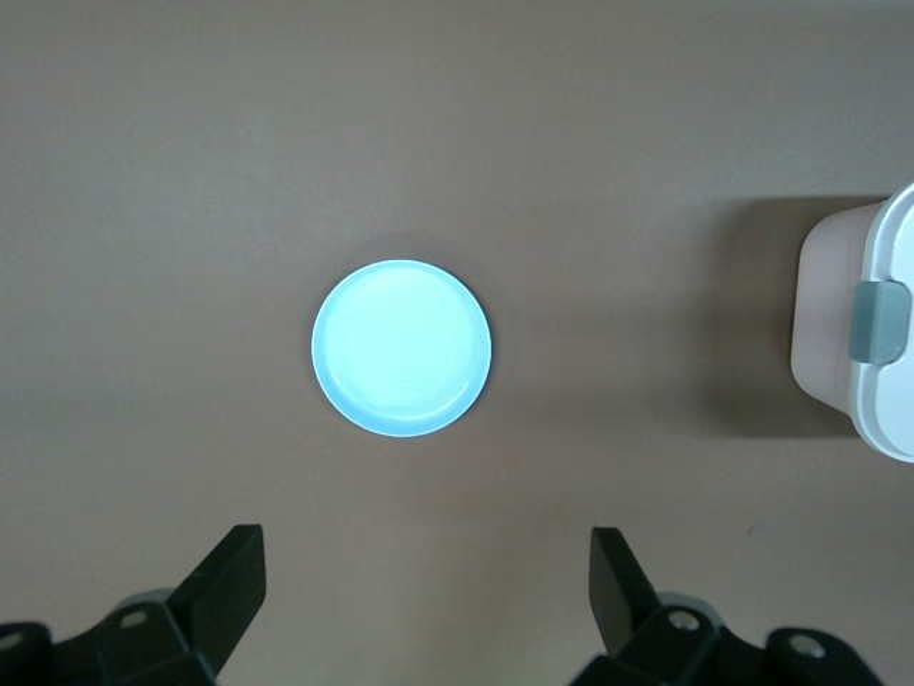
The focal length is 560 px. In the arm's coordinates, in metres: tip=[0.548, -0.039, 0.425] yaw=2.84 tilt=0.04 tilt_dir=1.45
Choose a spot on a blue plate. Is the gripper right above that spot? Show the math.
Blue plate: pixel (402, 342)
Going straight down, the gripper lands at: (449, 356)
Error right in the image ≈ -0.050 m
Error up in the image ≈ 0.015 m
Image right, in the arm's axes = (cos(yaw), sin(yaw)) = (cos(2.84), sin(2.84)) = (-0.955, 0.297)
Image up, in the arm's axes = (-sin(yaw), cos(yaw)) = (-0.297, -0.955)
Move = error right × image right + error up × image up = -0.050 × (-0.955, 0.297) + 0.015 × (-0.297, -0.955) = (0.043, -0.029) m
Target = tip + move = (0.548, -0.039) + (0.043, -0.029) = (0.591, -0.068) m
Distance to move = √(0.043² + (-0.029)²) = 0.052 m
Lined up (within 0.02 m)? 0.052 ≥ 0.02, so no
